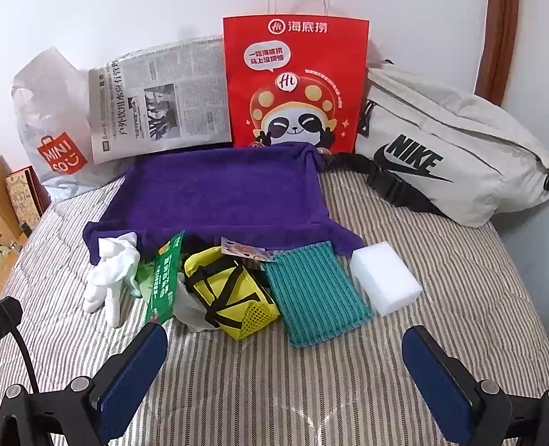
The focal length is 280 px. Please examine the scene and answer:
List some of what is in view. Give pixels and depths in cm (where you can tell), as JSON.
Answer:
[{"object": "purple towel", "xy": [221, 197], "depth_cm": 43.8}, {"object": "green packet", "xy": [165, 283], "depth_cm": 27.4}, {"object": "grey Nike bag", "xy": [450, 153], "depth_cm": 35.0}, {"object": "red paper bag", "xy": [295, 85], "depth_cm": 42.3}, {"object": "yellow mesh pouch", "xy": [235, 296]}, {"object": "white sponge block", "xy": [387, 278], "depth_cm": 28.2}]

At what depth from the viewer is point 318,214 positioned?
35.6 cm

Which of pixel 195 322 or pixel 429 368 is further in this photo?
pixel 195 322

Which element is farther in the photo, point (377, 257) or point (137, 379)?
point (377, 257)

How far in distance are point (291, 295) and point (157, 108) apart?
405 millimetres

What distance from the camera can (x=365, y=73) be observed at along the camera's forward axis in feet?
1.32

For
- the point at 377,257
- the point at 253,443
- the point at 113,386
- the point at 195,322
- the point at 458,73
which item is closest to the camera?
the point at 113,386

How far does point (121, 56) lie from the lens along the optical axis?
405mm

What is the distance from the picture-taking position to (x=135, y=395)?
0.07m

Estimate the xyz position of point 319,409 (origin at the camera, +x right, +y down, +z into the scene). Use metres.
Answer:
(0.041, 0.174, 0.212)

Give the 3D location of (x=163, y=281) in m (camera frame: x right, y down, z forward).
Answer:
(-0.122, 0.062, 0.279)

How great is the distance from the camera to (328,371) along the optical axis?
241 mm

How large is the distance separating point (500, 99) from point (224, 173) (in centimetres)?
65.1

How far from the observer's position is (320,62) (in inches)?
15.53

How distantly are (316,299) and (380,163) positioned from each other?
0.29 m

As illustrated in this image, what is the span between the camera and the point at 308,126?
1.537 feet

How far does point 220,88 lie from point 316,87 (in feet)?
0.54

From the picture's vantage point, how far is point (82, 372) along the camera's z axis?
9.14 inches
